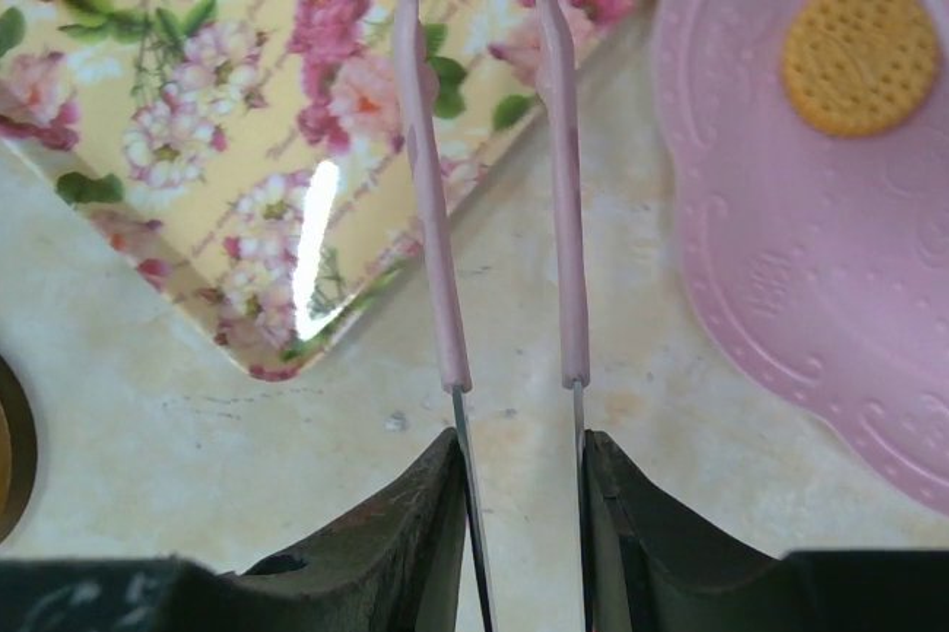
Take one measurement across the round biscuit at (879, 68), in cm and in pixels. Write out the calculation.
True size ≈ 4.9 cm
Opposite edges: (781, 68), (938, 68)
Apparent size = 938 − 781 = 157 px
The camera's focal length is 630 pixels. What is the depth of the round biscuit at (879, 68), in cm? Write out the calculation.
Depth = focal length × true size / apparent size = 630 × 4.9 / 157 = 19.7 cm
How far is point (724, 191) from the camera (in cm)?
21.2
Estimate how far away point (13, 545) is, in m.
0.264
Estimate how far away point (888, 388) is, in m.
0.211
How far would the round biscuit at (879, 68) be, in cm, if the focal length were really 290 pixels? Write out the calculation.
Depth = focal length × true size / apparent size = 290 × 4.9 / 157 = 9.1 cm
